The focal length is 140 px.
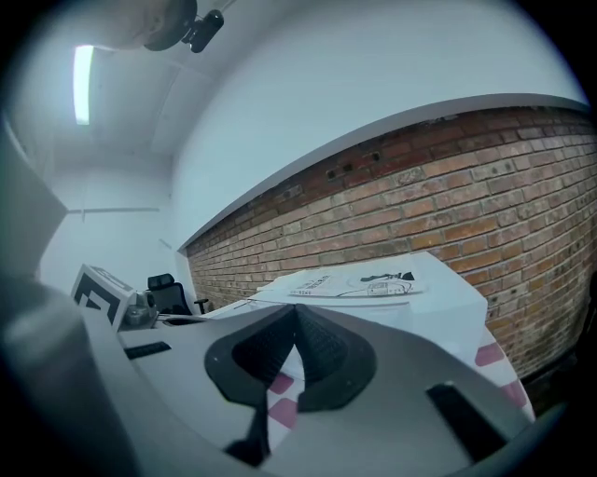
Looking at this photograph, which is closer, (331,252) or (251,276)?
(331,252)

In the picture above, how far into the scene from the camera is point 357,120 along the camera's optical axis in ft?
1.20

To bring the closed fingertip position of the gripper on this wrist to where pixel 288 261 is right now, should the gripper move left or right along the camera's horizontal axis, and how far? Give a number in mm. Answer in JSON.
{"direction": "left", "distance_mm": 51}

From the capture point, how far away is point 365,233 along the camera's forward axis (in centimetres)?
51.6

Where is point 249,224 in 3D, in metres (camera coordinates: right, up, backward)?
(-0.328, 0.073, -0.892)

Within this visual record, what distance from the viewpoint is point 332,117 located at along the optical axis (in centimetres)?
40.9

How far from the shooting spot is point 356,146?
49.8cm

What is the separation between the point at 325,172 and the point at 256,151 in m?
0.35

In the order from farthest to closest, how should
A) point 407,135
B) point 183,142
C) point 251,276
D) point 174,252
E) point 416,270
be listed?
point 174,252 > point 183,142 > point 251,276 > point 407,135 > point 416,270

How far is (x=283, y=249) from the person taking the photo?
2.450ft

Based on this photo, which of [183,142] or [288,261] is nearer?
[288,261]

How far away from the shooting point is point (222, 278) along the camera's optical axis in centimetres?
118.7

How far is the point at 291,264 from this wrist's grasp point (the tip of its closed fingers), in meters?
0.62

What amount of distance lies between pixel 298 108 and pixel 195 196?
1.16 metres

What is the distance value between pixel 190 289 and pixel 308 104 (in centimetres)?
259.1

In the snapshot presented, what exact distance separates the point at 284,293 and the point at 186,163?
1.95 meters

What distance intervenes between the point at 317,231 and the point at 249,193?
40.4 centimetres

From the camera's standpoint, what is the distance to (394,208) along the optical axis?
45.2 centimetres

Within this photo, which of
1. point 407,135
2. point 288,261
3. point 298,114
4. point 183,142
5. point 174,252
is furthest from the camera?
point 174,252

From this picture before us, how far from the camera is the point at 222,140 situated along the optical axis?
2.651 feet

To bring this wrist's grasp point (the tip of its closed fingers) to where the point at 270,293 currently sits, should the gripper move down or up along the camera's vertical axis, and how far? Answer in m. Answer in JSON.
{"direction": "down", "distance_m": 0.091}

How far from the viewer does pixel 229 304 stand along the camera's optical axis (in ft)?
3.87

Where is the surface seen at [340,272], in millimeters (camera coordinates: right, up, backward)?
(102, -92, -345)

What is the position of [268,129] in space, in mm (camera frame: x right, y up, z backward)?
(-150, 506, -571)

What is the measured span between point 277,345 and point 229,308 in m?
0.27

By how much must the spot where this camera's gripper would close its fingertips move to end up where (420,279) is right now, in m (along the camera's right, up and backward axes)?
(0.185, -0.012, -0.060)

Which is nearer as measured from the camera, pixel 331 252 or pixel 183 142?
pixel 331 252
